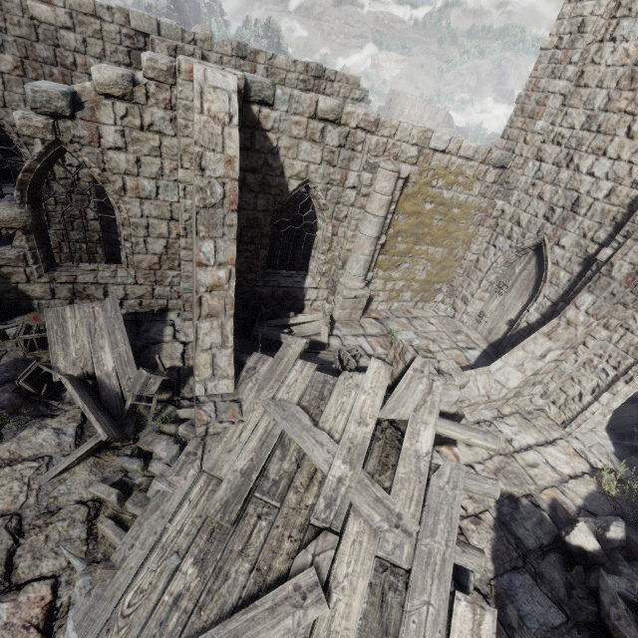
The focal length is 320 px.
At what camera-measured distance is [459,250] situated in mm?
11922

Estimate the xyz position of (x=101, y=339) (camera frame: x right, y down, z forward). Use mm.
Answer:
(-4865, 456, 7125)

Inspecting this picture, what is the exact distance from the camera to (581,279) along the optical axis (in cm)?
857

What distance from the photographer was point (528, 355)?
8742 mm

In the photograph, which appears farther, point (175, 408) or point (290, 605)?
point (175, 408)

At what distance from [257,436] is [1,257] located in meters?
7.21

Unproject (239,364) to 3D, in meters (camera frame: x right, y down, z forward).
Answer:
(-1.74, 0.99, 6.99)

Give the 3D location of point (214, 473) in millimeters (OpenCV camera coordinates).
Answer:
(-1716, 2537, 5254)

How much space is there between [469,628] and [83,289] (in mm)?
10119

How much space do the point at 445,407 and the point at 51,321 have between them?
8807mm

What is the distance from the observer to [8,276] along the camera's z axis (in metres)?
7.55

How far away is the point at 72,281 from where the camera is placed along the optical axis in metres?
8.08

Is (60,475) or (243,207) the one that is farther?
(243,207)

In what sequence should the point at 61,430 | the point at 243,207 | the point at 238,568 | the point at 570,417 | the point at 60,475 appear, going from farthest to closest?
1. the point at 570,417
2. the point at 243,207
3. the point at 61,430
4. the point at 60,475
5. the point at 238,568

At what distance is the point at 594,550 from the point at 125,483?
8746 mm

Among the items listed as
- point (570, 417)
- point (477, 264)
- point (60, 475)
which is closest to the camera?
point (60, 475)

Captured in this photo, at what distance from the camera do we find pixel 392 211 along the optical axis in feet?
31.7

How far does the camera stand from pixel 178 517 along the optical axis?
488 cm

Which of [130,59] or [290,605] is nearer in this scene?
[290,605]

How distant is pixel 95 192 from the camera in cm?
1034

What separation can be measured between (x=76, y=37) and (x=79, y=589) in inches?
470

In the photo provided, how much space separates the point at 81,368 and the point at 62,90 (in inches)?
212

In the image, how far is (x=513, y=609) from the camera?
5324 mm
